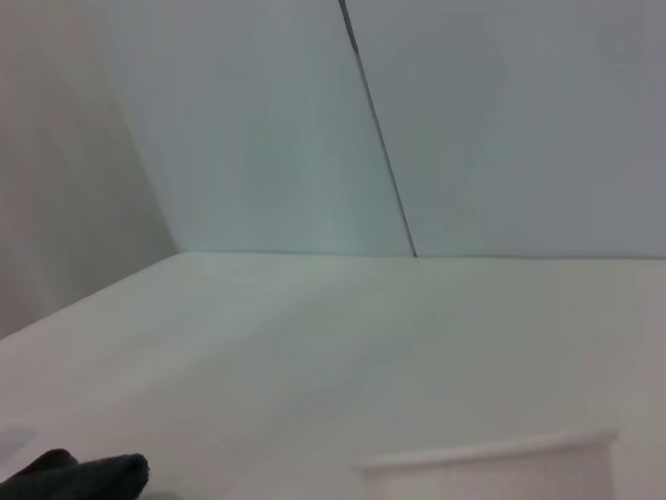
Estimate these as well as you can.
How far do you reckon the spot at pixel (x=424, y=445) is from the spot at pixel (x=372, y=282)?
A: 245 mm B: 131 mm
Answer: A
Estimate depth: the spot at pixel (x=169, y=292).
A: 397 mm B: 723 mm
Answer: B
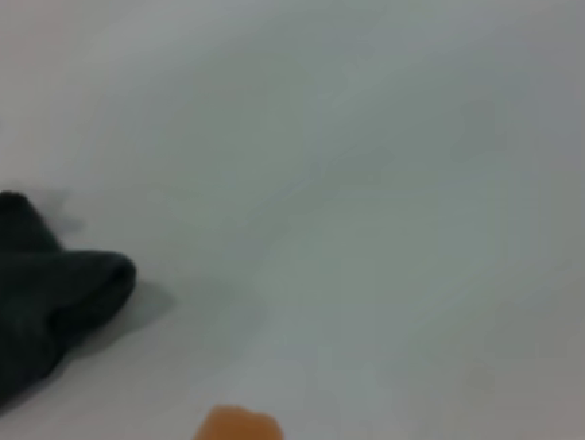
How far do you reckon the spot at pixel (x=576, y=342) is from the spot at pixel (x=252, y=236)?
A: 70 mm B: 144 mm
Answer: B
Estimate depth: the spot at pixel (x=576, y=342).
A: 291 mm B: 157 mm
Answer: A
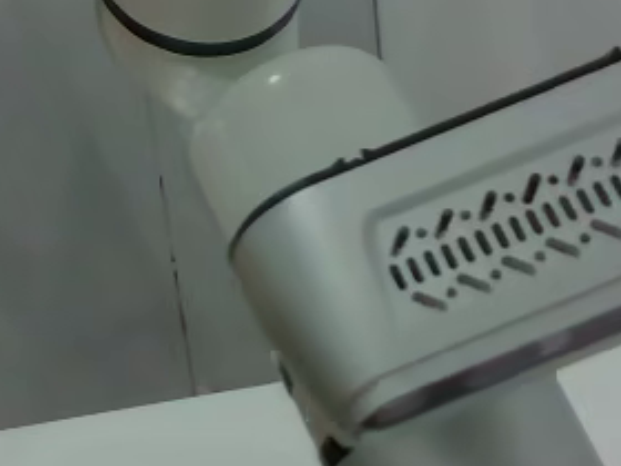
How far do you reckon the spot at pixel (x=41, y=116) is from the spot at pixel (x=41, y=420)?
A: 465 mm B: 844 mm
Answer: A
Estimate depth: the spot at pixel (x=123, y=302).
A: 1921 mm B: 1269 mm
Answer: A
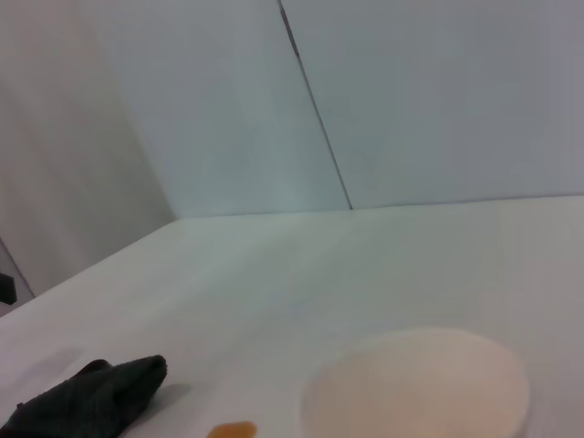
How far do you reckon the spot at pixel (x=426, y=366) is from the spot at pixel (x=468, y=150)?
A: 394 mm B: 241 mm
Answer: B
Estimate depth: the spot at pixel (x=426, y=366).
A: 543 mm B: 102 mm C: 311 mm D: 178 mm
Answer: C
